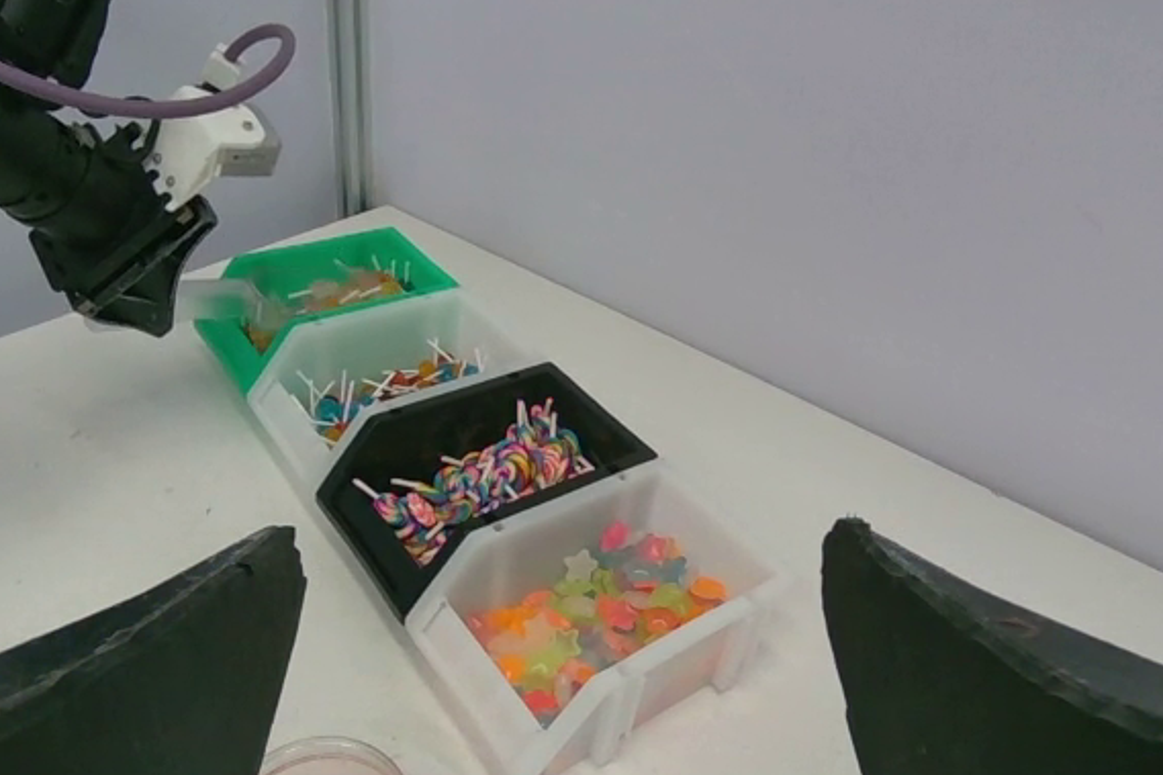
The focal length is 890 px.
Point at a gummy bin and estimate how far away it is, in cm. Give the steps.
Location: (509, 561)
Endpoints: (534, 507), (660, 713)
Apparent size = sqrt((660 - 534)**2 + (713 - 507)**2) = 241 px
True size ~ 13.2 cm
Distance = focal length * true size / apparent size = 890 * 13.2 / 241 = 48.7 cm
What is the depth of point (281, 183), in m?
0.94
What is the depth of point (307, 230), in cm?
100.5
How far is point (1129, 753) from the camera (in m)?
0.07
